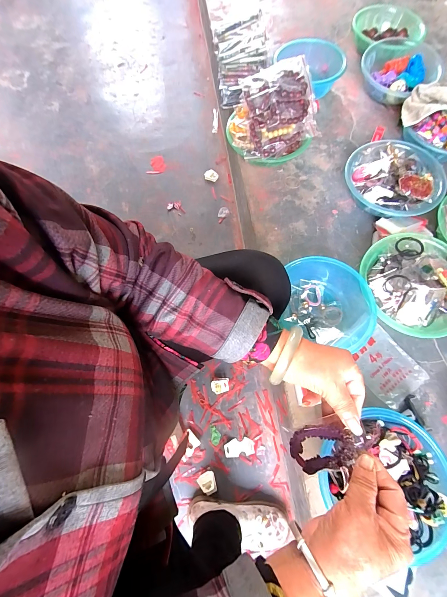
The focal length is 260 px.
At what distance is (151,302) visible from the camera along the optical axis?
29.8 cm

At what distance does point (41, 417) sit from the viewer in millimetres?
159

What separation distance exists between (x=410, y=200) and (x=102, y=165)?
1067 mm

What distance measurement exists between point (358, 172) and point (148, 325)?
679 millimetres

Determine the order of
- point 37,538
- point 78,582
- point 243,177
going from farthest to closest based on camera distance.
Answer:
1. point 243,177
2. point 78,582
3. point 37,538

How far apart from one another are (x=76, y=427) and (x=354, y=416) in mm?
262

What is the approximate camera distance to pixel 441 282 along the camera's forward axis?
0.552 meters

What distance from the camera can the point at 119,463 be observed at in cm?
20.3

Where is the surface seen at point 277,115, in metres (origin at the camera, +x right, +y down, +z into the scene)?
(0.130, -0.440, 0.626)

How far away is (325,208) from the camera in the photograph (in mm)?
711

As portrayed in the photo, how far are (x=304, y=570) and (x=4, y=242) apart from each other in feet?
1.092

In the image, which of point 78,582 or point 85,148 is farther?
point 85,148

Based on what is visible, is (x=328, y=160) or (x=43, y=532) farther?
(x=328, y=160)

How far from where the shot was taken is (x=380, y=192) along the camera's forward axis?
637mm

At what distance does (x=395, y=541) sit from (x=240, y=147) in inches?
31.04

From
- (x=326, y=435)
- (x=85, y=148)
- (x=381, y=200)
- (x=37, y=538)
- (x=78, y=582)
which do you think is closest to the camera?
(x=37, y=538)

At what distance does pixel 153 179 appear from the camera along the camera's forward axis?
1.006 meters

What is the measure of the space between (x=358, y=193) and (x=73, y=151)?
3.626 feet

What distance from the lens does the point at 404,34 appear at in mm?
856

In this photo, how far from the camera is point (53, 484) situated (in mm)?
158

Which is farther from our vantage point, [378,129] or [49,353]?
[378,129]

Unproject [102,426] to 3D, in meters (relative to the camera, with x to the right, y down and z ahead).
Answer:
(-0.092, 0.097, 0.196)

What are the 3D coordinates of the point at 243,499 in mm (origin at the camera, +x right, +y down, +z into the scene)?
(50, 505, 653)
